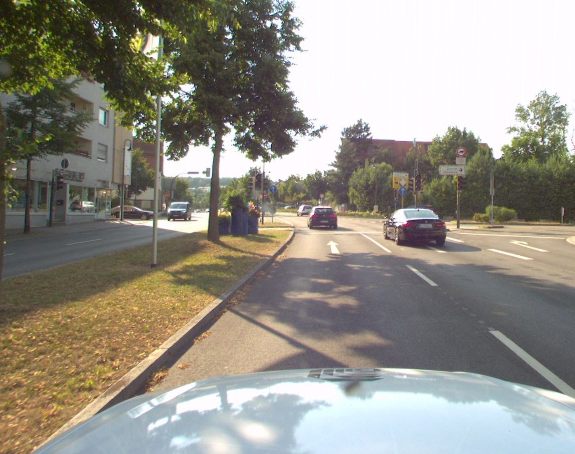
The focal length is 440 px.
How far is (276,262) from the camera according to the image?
1222 cm

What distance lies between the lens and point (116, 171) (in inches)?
1505

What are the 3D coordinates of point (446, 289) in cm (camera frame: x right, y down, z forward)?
(279, 108, 753)

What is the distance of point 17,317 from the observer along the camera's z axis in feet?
18.7

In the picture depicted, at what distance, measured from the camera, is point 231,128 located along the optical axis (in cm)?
1920

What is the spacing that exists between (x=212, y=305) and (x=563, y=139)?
7616 centimetres

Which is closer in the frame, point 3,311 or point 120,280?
point 3,311

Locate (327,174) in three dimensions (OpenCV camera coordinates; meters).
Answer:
(6.67, -8.19, 68.98)

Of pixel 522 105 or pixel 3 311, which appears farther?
pixel 522 105

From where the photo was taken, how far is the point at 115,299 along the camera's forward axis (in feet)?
23.2

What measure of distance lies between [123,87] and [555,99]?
72392mm

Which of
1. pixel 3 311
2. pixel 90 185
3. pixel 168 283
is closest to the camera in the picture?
pixel 3 311

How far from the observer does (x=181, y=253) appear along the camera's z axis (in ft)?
45.6

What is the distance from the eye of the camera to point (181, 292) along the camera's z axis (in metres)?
7.60

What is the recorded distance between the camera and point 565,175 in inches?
1497

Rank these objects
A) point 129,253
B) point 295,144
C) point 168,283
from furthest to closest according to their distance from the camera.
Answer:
point 295,144 > point 129,253 > point 168,283

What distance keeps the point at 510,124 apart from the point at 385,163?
21.4 m

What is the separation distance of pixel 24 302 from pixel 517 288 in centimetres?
785

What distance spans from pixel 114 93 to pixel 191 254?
21.9ft

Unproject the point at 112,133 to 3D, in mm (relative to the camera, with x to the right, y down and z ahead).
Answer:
(-13829, -7526, 37510)

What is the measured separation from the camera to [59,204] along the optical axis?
102 feet

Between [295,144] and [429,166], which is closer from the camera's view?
[295,144]

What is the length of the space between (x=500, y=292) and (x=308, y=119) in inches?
381
